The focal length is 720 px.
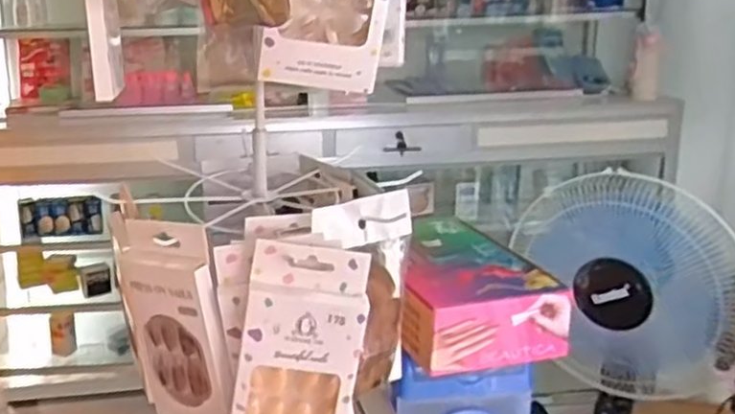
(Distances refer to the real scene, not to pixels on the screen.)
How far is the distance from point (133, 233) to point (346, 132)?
1.45 meters

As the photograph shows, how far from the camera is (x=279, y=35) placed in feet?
1.34

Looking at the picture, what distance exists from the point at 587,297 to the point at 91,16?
119.8 centimetres

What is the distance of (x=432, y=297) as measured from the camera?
2.189ft

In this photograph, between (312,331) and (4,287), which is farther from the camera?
(4,287)

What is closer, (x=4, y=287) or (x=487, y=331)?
(x=487, y=331)

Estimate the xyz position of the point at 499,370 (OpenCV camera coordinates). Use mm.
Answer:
(117, 148, 714)

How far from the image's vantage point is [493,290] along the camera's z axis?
69.3cm

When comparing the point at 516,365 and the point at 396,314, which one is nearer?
the point at 396,314

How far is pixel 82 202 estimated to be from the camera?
1.83m

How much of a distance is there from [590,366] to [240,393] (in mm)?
1190

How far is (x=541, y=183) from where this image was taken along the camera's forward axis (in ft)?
7.01

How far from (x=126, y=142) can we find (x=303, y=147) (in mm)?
468

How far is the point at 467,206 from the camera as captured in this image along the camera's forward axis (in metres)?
2.17

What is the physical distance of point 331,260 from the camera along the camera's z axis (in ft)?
1.39

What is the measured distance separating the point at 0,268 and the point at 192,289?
1880 mm

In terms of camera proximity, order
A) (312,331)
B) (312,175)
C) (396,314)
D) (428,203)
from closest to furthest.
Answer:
(312,331), (396,314), (312,175), (428,203)

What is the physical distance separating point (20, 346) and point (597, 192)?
1.76 meters

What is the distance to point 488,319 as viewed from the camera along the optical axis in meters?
0.67

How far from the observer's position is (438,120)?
1.95 meters

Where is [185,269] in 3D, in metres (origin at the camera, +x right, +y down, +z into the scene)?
(-0.108, 0.037, 0.422)

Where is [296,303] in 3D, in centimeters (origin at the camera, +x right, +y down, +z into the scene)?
(-4.1, 5.4, 41.4)

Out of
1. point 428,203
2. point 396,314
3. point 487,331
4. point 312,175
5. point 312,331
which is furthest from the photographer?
point 428,203
